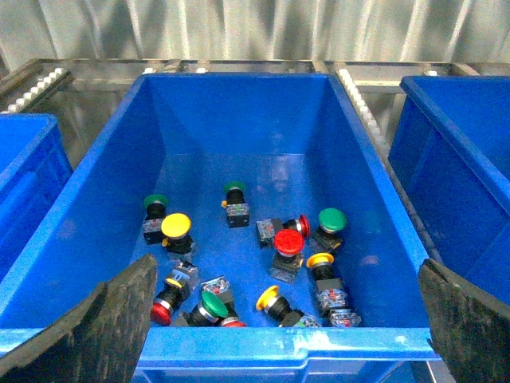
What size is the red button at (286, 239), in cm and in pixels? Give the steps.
Actual size ≈ 4.0 cm
Edge pixels: (278, 231), (299, 252)
Size in pixels = √((299 − 278)² + (252 − 231)²) = 30 px
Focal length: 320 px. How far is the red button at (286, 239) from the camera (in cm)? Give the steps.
Distance from the camera = focal length × actual size ÷ size in pixels = 320 × 4.0 ÷ 30 = 42.7 cm
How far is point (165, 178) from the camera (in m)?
0.63
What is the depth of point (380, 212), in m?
0.34
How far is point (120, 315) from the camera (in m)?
0.08
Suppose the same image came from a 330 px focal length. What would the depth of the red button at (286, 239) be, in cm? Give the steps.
Distance from the camera = focal length × actual size ÷ size in pixels = 330 × 4.0 ÷ 30 = 44.0 cm
